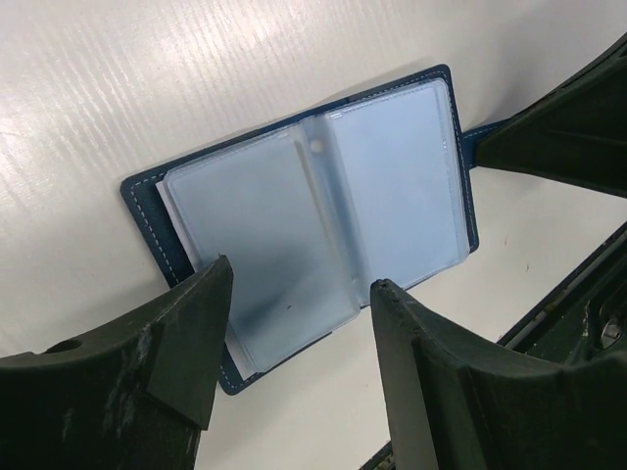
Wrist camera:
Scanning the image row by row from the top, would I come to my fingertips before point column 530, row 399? Yes.
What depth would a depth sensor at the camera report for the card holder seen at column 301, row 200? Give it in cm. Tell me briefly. About 16.4cm.
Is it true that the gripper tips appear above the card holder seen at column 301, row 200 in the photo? No.
